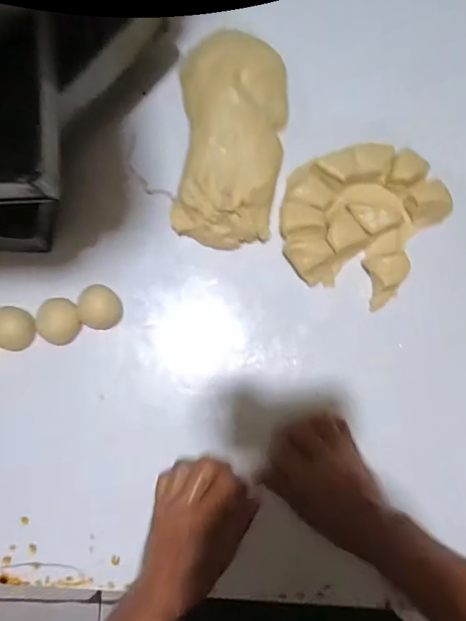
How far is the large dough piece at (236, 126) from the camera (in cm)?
52.0
